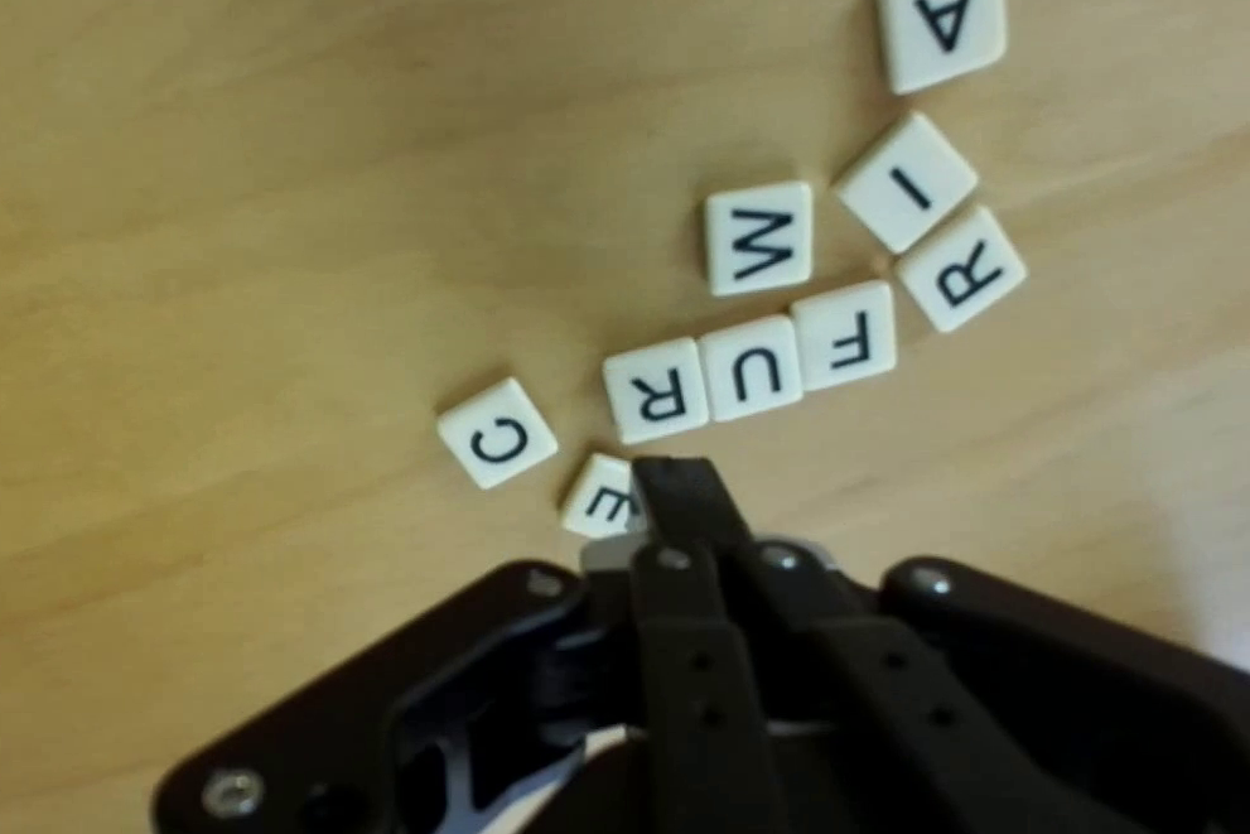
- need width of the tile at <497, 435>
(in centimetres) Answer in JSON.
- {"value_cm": 1.9}
